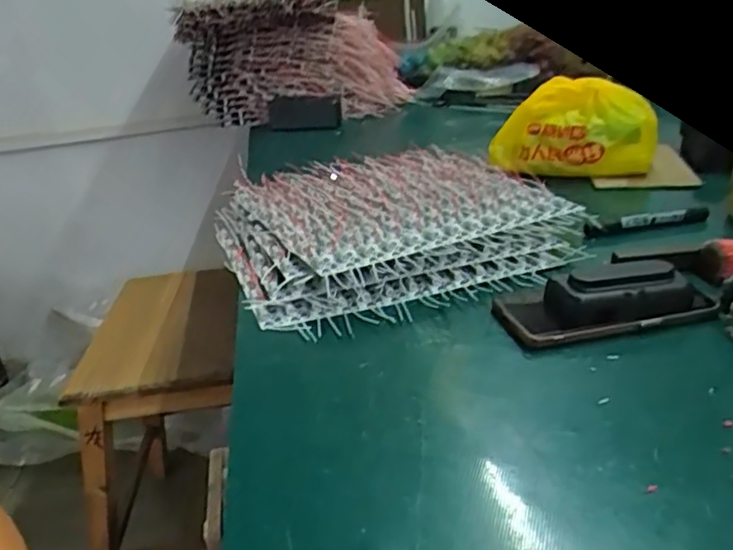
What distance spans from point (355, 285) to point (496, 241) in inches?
5.40

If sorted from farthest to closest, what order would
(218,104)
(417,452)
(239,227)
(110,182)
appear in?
(110,182) > (218,104) > (239,227) > (417,452)

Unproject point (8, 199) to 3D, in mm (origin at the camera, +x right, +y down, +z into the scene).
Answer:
(-815, -172, 1439)

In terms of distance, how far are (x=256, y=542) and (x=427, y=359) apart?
190mm

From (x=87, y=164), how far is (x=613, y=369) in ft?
4.25

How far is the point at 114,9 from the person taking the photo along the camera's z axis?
3.805ft

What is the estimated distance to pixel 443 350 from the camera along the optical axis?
1.559 feet

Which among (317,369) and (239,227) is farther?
(239,227)

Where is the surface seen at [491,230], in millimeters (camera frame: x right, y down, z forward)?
(114, -40, 576)

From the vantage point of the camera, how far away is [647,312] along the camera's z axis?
1.561 feet

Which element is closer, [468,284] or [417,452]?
[417,452]

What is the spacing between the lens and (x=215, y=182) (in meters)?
1.31

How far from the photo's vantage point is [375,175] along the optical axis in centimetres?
72.5

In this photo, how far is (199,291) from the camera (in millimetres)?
1146

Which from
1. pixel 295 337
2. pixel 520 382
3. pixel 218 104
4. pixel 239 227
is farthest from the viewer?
pixel 218 104

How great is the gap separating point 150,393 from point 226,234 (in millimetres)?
294

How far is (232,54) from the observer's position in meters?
1.15

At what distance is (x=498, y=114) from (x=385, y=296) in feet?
2.03

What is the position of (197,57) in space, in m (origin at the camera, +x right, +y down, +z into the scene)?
(-0.303, -0.390, 1.132)

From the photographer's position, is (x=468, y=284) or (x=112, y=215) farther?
(x=112, y=215)

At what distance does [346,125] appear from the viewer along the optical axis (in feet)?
3.92

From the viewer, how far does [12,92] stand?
1.32 m

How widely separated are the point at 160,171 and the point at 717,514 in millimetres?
1267
